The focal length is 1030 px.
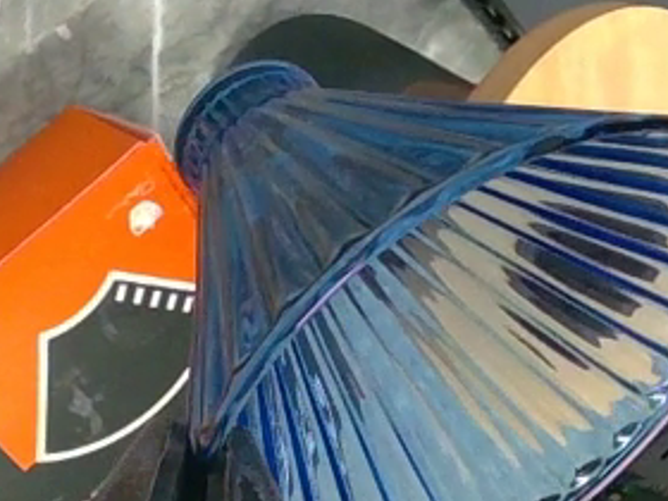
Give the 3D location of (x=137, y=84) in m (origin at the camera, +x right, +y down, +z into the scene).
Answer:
(-0.067, -0.056, 0.349)

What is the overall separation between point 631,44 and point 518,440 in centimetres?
14.0

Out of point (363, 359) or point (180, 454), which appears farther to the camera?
point (363, 359)

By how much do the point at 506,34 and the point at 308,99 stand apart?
0.938 ft

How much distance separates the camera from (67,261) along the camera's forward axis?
28.7 cm

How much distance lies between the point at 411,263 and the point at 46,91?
191mm

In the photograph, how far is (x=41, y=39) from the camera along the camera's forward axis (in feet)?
1.062

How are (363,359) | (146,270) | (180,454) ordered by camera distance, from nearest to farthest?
(180,454) < (363,359) < (146,270)

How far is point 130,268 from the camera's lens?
0.982 feet

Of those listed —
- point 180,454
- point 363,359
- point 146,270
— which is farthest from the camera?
point 146,270

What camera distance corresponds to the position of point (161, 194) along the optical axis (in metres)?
0.299

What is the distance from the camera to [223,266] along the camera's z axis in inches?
5.56

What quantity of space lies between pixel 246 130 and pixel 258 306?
5.4 centimetres

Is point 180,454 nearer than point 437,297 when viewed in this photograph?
Yes

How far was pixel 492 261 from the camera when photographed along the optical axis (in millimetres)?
175

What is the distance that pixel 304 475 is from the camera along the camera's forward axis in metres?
0.165

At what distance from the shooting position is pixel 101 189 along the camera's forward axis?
28.9cm

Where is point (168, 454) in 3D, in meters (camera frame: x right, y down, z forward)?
(-0.020, 0.024, 0.121)

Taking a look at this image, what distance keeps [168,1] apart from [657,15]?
0.157 meters

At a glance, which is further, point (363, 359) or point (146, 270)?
point (146, 270)

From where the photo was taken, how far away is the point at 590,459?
0.552ft

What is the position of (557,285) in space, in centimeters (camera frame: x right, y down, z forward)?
(3.6, 0.6, 17.1)
